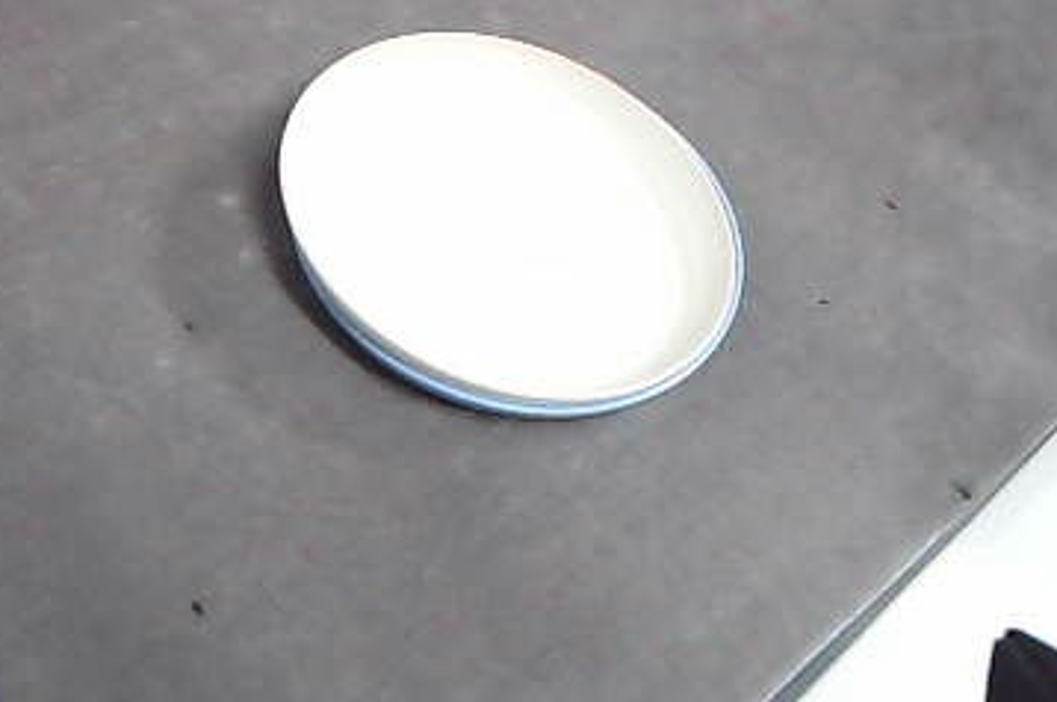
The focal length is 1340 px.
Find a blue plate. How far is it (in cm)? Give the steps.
Position in the image: (718, 331)
Endpoints: (286, 119), (724, 338)
Span in the image = sqrt((724 - 286)^2 + (338 - 119)^2) = 490 px
True span: about 20.3 cm
Distance from the camera = focal length * true span / span in the image = 1340 * 20.3 / 490 = 55.5 cm
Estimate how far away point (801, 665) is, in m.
0.51
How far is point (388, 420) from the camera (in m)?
0.53
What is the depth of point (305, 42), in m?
0.64
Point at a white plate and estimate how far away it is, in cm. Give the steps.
Position in the image: (506, 219)
Endpoints: (276, 159), (740, 298)
Span in the image = sqrt((740 - 276)^2 + (298 - 159)^2) = 484 px
True span: about 20.2 cm
Distance from the camera = focal length * true span / span in the image = 1340 * 20.2 / 484 = 55.9 cm
